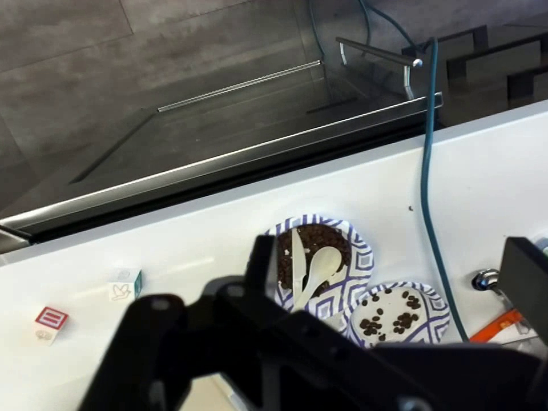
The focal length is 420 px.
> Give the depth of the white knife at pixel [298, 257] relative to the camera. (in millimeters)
The camera is 518 millimeters from the white knife at pixel [298, 257].
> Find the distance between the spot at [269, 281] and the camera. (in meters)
0.131 meters.
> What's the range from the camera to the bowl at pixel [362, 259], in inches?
19.8 inches.
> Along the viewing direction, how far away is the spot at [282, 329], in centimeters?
Somewhere near 9.1 centimeters.
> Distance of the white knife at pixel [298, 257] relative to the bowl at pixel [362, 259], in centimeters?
They're about 7.9 centimeters apart.
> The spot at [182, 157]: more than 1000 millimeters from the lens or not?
no
